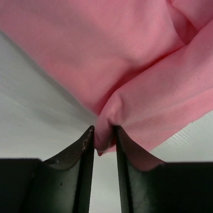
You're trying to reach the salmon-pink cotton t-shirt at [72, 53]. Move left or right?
left
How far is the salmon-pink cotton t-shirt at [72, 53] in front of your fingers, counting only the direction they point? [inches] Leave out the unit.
0.6
